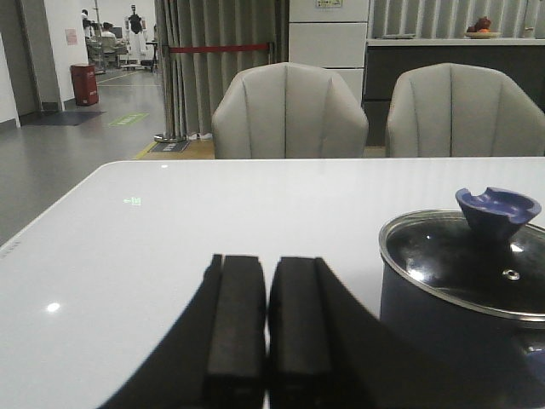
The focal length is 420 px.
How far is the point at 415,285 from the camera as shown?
0.313m

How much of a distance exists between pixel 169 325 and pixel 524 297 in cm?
29.9

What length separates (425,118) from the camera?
1334 mm

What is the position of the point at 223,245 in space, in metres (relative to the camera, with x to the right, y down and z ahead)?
(-0.066, 0.080, 0.552)

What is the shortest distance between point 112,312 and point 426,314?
0.297 meters

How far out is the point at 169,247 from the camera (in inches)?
21.56

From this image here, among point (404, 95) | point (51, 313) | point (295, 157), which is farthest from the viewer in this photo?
point (295, 157)

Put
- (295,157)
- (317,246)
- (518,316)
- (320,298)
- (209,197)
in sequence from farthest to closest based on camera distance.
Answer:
1. (295,157)
2. (209,197)
3. (317,246)
4. (518,316)
5. (320,298)

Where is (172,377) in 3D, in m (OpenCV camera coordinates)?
(-0.017, 0.032, 0.070)

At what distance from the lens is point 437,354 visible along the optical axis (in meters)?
0.317

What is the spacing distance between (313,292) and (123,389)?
1.88 inches

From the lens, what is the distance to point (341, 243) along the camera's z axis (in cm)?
55.8

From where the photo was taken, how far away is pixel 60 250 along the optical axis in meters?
0.541

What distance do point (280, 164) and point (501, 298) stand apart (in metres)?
0.635

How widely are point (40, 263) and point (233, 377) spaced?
1.709 feet

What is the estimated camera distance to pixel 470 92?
4.373ft

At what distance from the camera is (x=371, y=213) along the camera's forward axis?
65.1 centimetres

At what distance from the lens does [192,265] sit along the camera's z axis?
0.506m

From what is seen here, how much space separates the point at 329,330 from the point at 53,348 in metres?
0.375

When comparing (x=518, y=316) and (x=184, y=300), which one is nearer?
(x=518, y=316)

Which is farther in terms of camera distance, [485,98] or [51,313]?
[485,98]

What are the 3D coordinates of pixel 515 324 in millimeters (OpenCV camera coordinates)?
(160, 91, 277)

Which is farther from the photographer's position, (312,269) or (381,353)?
(312,269)
